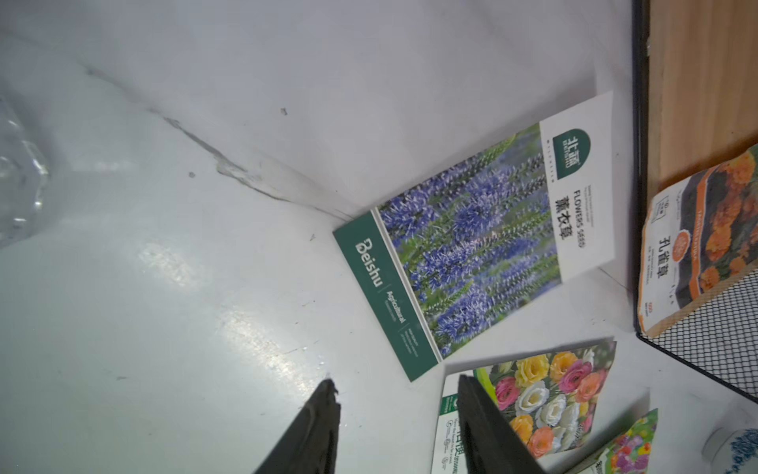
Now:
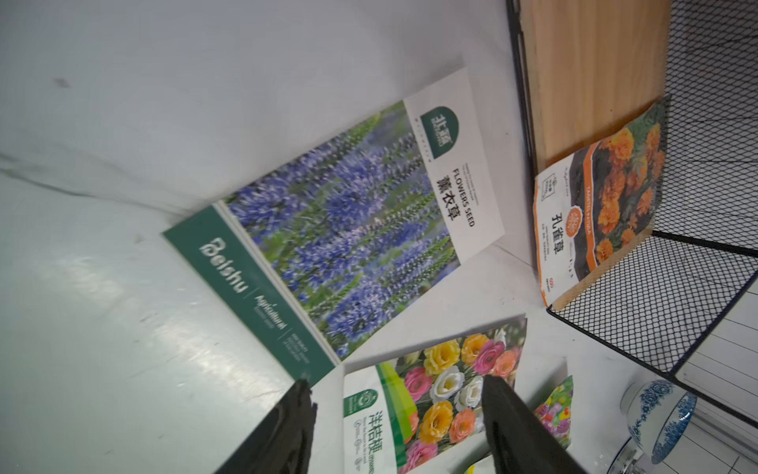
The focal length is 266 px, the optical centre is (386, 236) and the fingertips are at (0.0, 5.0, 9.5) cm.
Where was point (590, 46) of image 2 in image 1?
[717, 68]
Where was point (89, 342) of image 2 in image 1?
[265, 320]
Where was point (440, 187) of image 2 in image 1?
[557, 207]
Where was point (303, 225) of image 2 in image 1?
[432, 233]
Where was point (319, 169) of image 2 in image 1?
[454, 184]
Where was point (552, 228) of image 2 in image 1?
[658, 251]
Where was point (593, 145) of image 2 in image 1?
[711, 168]
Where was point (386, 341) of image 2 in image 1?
[484, 347]
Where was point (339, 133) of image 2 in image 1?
[476, 152]
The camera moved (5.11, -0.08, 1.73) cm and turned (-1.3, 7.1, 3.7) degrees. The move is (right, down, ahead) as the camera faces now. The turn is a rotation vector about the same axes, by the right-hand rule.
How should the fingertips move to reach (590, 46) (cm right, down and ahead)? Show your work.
Same point in image 1: (717, 68)
Lens distortion: small
Corrected for the turn = (717, 68) rotated by (1.3, -7.1, -3.7) degrees = (638, 64)
Shift in x = 638 - 590 = 48 px
Pixels from centre = 638 - 386 = 252 px
Depth = (focal length * move right - pixels from centre * move ahead) / shift = (266 * 5.11 - 252 * 1.73) / 48 = (1359.26 - 435.96) / 48 = 923.3 / 48 = 19.2 cm
Right of the camera ~ 14.7 cm
Down from the camera ~ -12.9 cm
Offset = (right, down, depth) - fingertips = (14.7, -12.9, 19.2) - (0.0, 5.0, 9.5) = (14.7, -17.9, 9.7) cm
Is that point where the fingertips would close? no
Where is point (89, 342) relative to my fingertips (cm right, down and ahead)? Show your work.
Same point in image 1: (265, 320)
Lens distortion: small
Corrected for the turn = (265, 320) rotated by (1.3, -7.1, -3.7) degrees = (230, 328)
Shift in x = 230 - 89 = 141 px
Pixels from centre = 230 - 386 = -156 px
Depth = (focal length * move right - pixels from centre * move ahead) / shift = (266 * 5.11 - (-156) * 1.73) / 141 = (1359.26 - (-269.88)) / 141 = 1629.14 / 141 = 11.6 cm
Right of the camera ~ -13.1 cm
Down from the camera ~ 4.3 cm
Offset = (right, down, depth) - fingertips = (-13.1, 4.3, 11.6) - (0.0, 5.0, 9.5) = (-13.1, -0.7, 2.1) cm
Is that point where the fingertips would close? no
